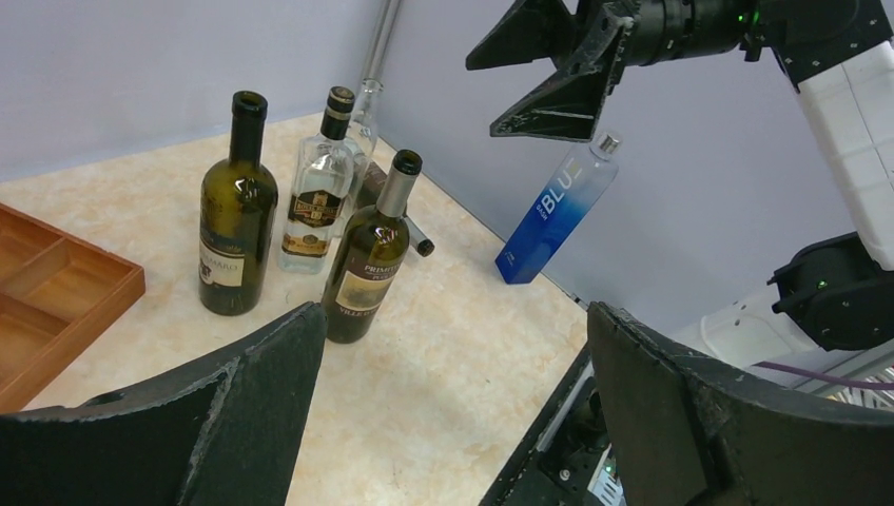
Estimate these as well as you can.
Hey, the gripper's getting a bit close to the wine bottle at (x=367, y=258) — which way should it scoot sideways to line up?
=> Left.
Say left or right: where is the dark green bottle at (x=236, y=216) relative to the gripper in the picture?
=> Left.
